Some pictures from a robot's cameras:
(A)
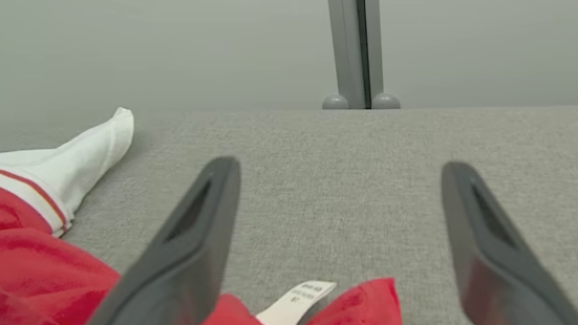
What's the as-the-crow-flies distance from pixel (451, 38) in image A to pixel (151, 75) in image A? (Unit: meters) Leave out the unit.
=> 0.427
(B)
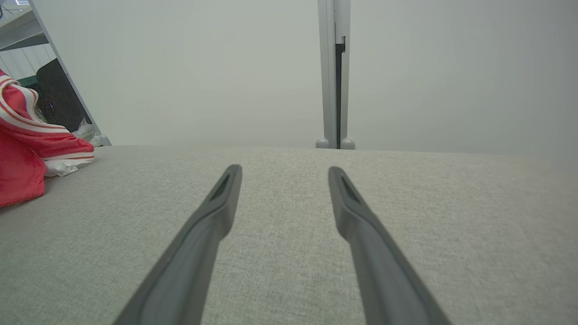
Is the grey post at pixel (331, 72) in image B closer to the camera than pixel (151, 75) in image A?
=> Yes
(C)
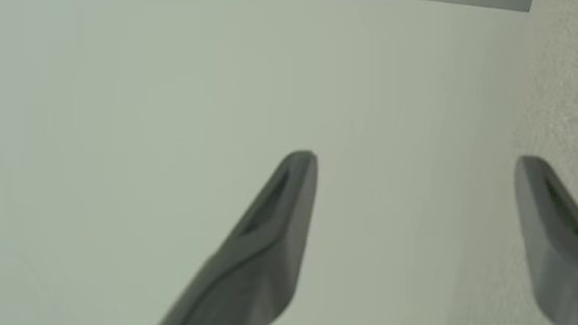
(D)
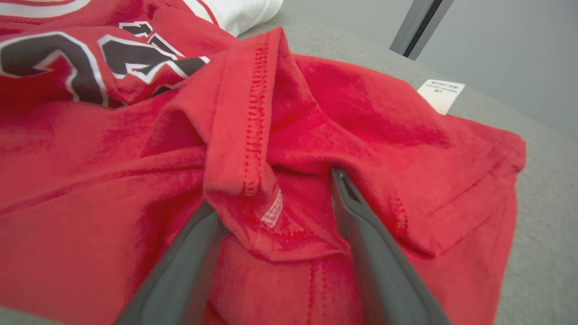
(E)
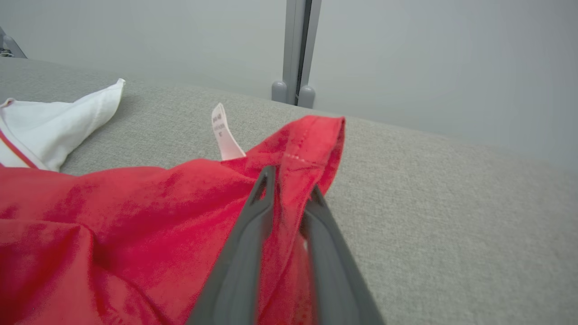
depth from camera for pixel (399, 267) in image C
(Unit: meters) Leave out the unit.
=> 0.933
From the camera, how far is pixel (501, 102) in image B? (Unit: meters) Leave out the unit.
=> 0.454
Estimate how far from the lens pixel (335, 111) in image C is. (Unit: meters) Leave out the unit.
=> 0.755
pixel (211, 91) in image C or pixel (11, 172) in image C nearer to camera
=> pixel (211, 91) in image C
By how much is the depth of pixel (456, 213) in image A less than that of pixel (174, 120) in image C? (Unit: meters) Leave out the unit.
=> 0.709
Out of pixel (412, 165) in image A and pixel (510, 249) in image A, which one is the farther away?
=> pixel (412, 165) in image A
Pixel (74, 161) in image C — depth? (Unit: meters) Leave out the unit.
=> 0.869
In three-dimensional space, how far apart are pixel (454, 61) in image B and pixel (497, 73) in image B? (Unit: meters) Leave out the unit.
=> 0.089
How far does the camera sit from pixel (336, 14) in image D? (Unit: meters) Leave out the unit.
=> 0.498
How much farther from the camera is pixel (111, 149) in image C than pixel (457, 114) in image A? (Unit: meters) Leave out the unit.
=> 0.466
